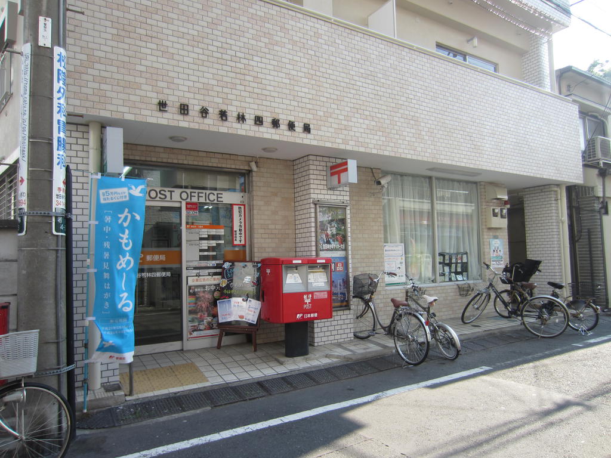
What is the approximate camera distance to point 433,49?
36.0 ft

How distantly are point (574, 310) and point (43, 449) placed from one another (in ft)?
31.0

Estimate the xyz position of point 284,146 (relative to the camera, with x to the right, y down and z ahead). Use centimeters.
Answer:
(-34, -138, 734)

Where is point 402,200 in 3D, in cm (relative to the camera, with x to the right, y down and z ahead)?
(224, -67, 1010)

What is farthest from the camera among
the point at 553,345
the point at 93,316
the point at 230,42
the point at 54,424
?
the point at 553,345

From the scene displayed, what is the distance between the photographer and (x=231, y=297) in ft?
23.8

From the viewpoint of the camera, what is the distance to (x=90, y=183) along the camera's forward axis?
4910 mm

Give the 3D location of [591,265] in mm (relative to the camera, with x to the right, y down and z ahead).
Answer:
(8469, 1086, 12969)

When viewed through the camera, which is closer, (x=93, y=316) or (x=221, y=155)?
(x=93, y=316)

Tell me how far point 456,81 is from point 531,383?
21.5 feet

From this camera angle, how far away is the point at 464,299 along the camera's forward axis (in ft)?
35.1

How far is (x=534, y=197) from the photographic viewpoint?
1276cm

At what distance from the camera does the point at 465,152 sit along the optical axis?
959 centimetres

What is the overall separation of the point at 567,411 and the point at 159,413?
4.50m

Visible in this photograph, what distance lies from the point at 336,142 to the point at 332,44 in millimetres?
1776

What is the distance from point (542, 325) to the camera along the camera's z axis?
28.4ft

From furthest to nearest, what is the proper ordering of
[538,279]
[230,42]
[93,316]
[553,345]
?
[538,279] → [553,345] → [230,42] → [93,316]

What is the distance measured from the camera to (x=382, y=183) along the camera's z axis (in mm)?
9258

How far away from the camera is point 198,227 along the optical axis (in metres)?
7.51

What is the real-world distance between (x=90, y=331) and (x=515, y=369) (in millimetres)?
5805

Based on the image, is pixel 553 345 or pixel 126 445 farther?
pixel 553 345

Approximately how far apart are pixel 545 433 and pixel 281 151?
5.53 m

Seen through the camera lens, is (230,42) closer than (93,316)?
No
